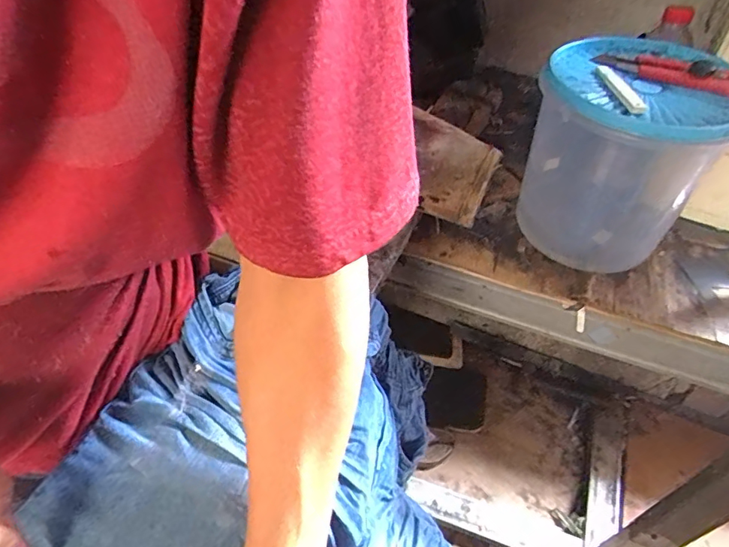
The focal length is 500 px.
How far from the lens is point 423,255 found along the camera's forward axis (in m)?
0.587

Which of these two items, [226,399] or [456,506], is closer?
[226,399]

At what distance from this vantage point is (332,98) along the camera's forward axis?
21.8cm

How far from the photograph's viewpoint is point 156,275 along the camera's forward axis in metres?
0.392

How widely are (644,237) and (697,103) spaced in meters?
0.156

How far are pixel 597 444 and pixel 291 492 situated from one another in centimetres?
112.1

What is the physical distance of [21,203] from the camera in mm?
237

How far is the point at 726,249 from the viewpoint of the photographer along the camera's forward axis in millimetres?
583

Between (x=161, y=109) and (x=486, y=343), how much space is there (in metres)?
1.241

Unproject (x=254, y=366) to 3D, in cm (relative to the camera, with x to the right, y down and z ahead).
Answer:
(-6.4, 5.5, 29.7)

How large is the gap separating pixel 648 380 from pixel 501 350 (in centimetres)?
35.9

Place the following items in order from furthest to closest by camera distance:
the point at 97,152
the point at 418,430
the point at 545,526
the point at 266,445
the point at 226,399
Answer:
the point at 545,526, the point at 418,430, the point at 226,399, the point at 266,445, the point at 97,152

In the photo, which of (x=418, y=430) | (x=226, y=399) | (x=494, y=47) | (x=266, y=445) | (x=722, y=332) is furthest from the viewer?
(x=494, y=47)

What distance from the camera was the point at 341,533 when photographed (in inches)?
15.41

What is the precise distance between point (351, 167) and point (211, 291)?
23.5 centimetres

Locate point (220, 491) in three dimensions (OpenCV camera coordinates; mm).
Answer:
(-100, 151, 353)

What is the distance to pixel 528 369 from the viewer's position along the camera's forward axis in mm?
1326

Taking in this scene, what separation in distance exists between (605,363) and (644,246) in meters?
0.749

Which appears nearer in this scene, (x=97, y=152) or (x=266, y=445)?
(x=97, y=152)

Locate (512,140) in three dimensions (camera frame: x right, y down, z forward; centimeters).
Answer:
(22.2, -19.8, 73.4)

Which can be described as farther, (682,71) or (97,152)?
(682,71)

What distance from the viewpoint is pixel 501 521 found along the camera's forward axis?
111.8cm

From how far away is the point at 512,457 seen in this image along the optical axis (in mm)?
1223
